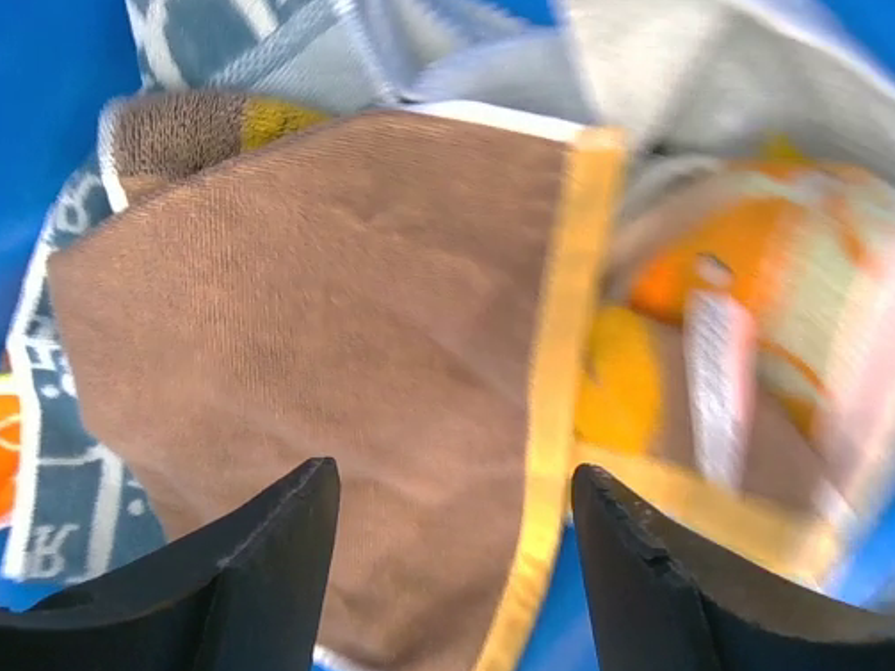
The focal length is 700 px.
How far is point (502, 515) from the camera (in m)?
0.264
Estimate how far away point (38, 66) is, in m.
0.216
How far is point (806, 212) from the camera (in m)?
0.186
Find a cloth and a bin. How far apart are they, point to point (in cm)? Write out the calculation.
Cloth: pixel (292, 307), depth: about 22.5 cm
Bin: pixel (11, 50), depth: about 20.5 cm
Gap in the image plane: about 10.9 cm
Depth gap = 22.5 - 20.5 = 2.0 cm
Distance = sqrt(gap in the image plane^2 + depth gap^2) = sqrt(10.9^2 + 2.0^2) = 11.1 cm
